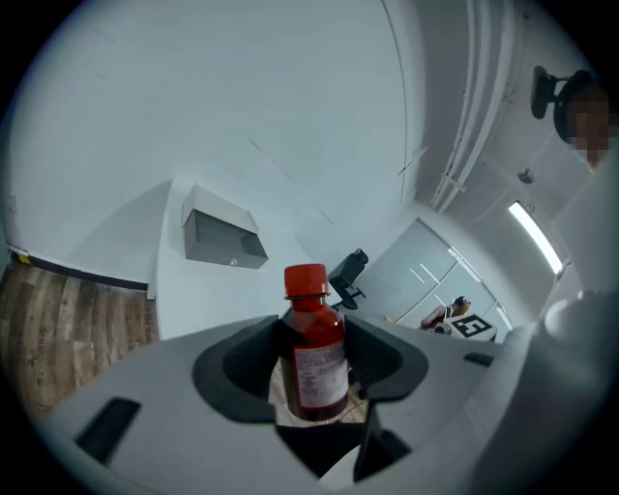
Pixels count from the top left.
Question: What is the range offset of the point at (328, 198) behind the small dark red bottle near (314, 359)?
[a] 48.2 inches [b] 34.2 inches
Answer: [b] 34.2 inches

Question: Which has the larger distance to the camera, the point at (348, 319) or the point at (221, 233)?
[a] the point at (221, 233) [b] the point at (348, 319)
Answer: [a] the point at (221, 233)

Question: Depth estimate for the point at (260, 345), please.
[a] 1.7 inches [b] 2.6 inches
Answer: [b] 2.6 inches

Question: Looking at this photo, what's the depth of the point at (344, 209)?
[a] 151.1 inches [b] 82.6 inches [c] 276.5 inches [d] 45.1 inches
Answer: [d] 45.1 inches

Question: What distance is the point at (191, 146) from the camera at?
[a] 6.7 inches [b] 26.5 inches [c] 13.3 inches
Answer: [c] 13.3 inches

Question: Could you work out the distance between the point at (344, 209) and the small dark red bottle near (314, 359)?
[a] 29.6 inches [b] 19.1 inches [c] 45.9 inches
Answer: [c] 45.9 inches

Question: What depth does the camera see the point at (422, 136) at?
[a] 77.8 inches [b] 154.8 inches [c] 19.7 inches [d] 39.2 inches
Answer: [d] 39.2 inches

